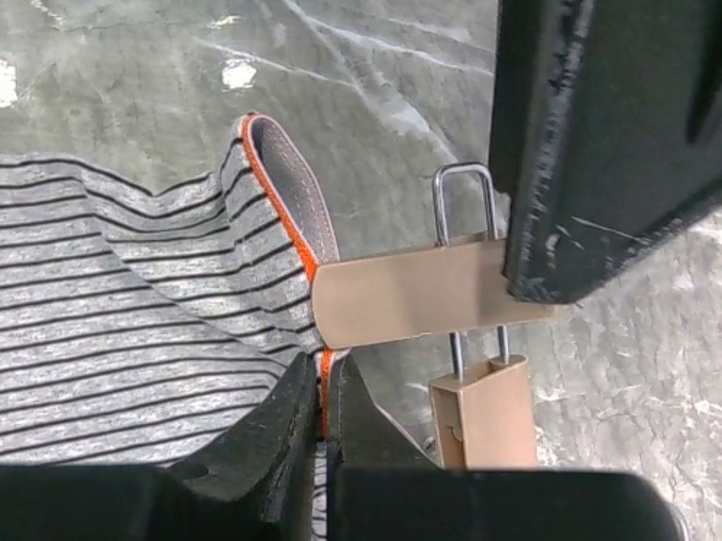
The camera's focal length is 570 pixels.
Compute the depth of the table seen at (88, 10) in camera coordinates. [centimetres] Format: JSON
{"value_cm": 19.1}
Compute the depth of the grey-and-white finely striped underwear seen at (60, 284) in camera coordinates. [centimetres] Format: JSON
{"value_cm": 17.3}
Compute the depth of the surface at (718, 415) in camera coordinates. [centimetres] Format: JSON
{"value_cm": 24.7}
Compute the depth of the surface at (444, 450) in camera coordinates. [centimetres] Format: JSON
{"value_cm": 14.1}
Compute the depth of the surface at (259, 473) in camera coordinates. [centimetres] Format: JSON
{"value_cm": 7.1}
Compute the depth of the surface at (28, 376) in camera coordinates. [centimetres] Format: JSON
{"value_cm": 16.7}
